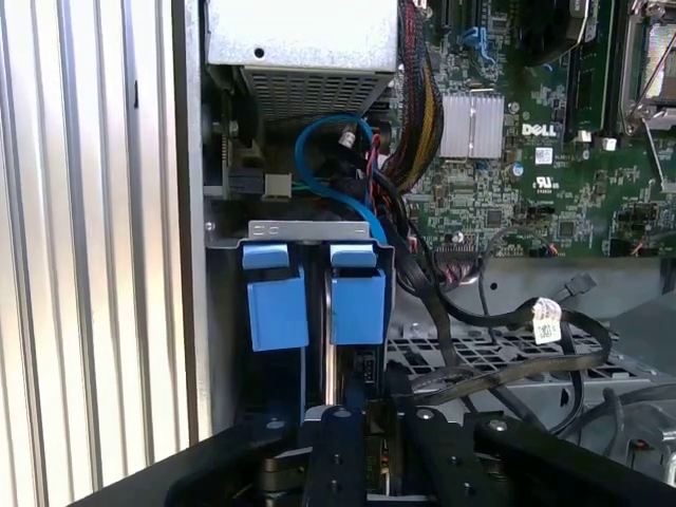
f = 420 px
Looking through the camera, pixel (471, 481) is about 0.079 m away.
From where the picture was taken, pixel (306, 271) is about 0.164 m away.
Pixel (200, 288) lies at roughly 0.139 m from the camera.
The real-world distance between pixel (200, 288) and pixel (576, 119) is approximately 0.279 m.
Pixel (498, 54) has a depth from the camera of 0.284 m.
